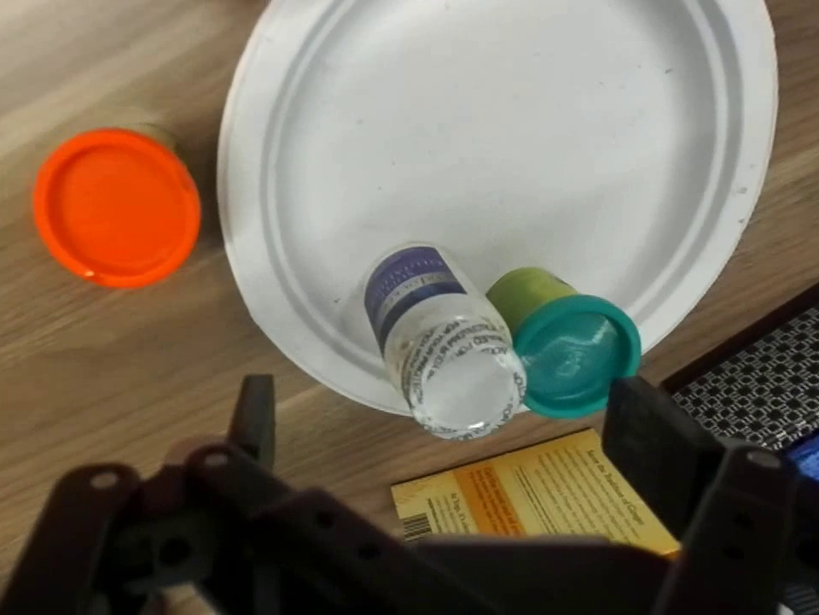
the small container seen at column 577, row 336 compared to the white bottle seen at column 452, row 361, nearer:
the white bottle
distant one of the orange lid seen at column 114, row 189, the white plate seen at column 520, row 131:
the white plate
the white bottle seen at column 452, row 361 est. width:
1.7 inches
